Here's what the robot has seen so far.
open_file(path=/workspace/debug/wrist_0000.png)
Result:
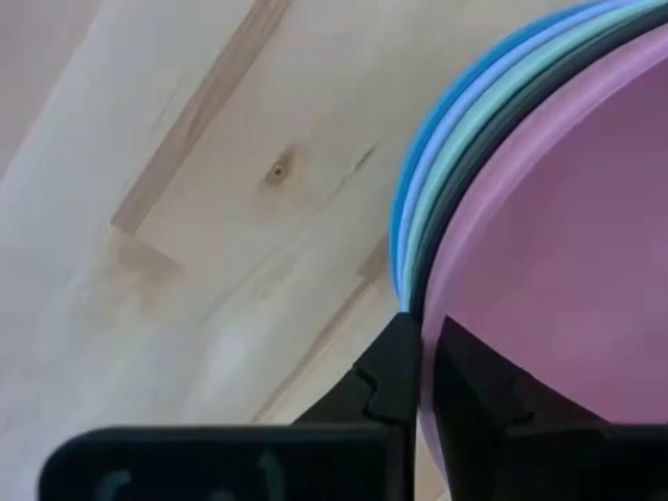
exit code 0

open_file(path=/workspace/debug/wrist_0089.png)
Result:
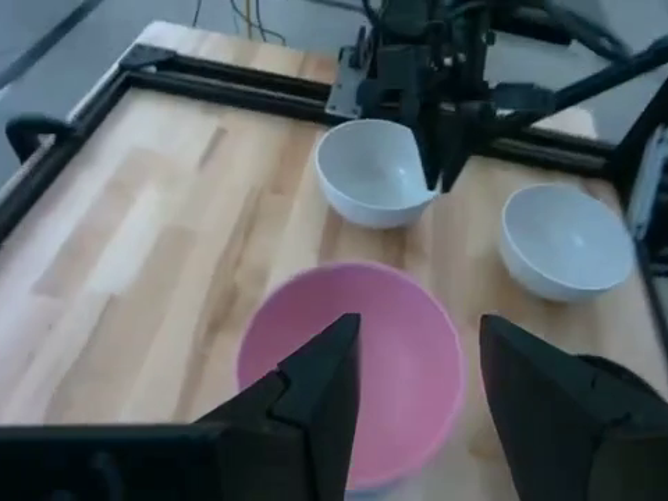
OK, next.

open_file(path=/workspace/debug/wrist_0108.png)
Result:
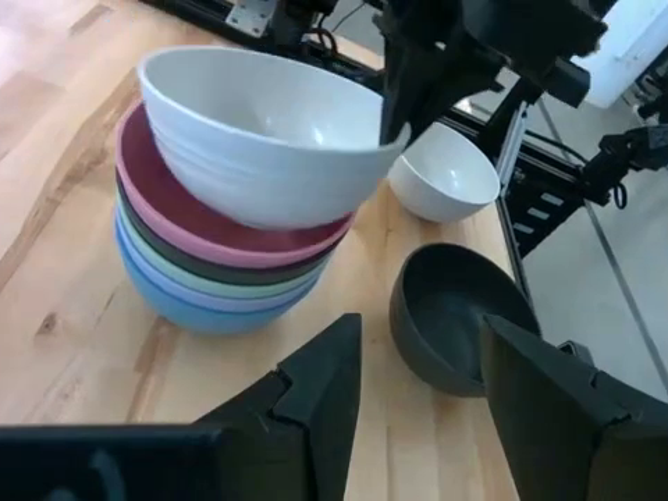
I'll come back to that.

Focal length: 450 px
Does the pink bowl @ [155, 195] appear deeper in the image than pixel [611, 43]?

No

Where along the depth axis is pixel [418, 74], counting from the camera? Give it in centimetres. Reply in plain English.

Its depth is about 25.2 centimetres.

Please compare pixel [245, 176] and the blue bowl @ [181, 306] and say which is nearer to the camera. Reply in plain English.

Pixel [245, 176] is the nearer one.

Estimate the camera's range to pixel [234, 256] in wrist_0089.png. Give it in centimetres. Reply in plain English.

Maybe 51.0 centimetres.

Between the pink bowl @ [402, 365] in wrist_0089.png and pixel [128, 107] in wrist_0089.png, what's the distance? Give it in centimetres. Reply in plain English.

Close to 52.7 centimetres.

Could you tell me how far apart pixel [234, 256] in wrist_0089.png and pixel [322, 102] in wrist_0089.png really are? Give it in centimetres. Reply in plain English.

~29.3 centimetres

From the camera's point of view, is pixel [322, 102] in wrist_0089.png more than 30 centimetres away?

Yes

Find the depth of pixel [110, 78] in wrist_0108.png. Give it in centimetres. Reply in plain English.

Close to 50.9 centimetres.

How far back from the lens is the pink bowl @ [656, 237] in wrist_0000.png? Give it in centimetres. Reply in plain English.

Looks like 12.4 centimetres.

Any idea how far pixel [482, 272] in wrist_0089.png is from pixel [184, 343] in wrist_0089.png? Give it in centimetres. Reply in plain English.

Looks like 33.3 centimetres.

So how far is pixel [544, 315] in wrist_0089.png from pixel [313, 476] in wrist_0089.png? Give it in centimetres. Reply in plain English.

49.5 centimetres or so.

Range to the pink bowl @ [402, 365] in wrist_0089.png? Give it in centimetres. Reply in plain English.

34.2 centimetres, roughly.

